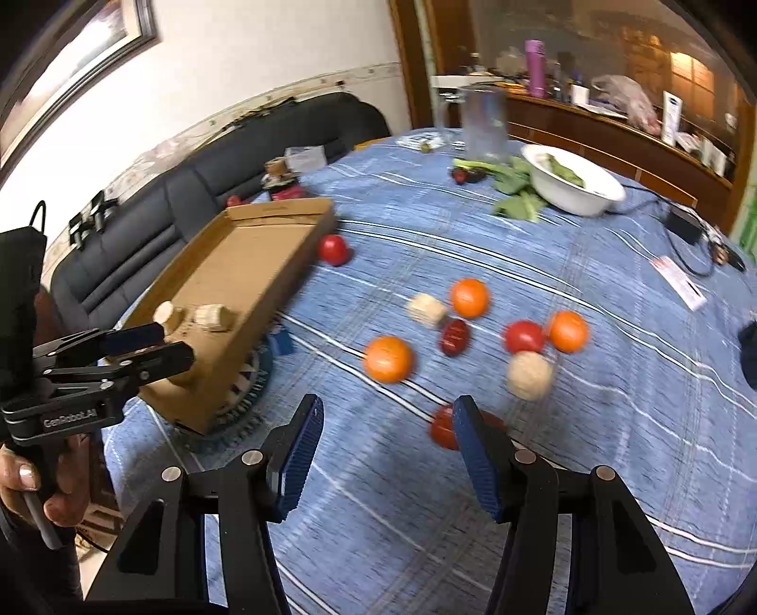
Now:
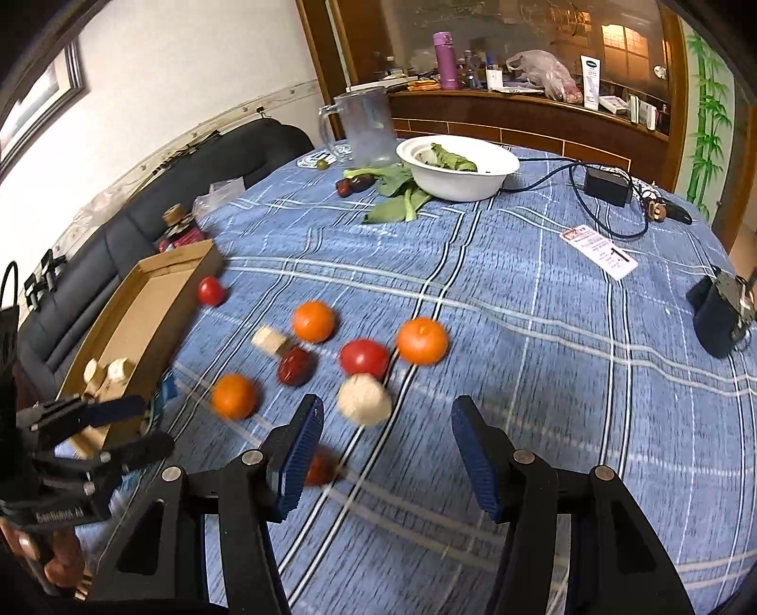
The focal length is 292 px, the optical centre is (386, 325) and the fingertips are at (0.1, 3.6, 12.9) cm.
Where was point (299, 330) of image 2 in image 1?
[457, 304]
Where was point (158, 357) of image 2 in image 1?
[265, 309]
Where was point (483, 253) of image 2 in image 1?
[599, 265]
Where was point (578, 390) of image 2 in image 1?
[668, 390]
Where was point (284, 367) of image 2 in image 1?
[446, 336]
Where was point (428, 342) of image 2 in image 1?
[576, 333]
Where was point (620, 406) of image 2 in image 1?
[692, 408]
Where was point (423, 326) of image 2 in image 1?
[573, 318]
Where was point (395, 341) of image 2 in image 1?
[548, 328]
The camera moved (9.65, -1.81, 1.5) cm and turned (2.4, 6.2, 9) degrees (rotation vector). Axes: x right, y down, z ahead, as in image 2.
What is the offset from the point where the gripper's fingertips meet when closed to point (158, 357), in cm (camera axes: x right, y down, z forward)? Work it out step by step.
Match in image 1: (265, 309)
Lens distortion: too large to triangulate
Depth ≈ 22.9 cm
Right of the camera ≈ -23.3 cm
Down from the camera ≈ 3.3 cm
From the fingertips = (right, down, depth) - fingertips = (-23.3, 3.3, 22.9) - (0.1, 3.6, 12.9) = (-23.4, -0.3, 10.0) cm
Would the fingertips close on that exact spot? no
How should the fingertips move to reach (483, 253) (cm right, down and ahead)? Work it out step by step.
Match in image 1: (599, 265)
Lens distortion: too large to triangulate
Depth ≈ 25.3 cm
Right of the camera ≈ 9.0 cm
Down from the camera ≈ -6.6 cm
From the fingertips = (right, down, depth) - fingertips = (9.0, -6.6, 25.3) - (0.1, 3.6, 12.9) = (8.9, -10.2, 12.4) cm
Would the fingertips close on that exact spot? no
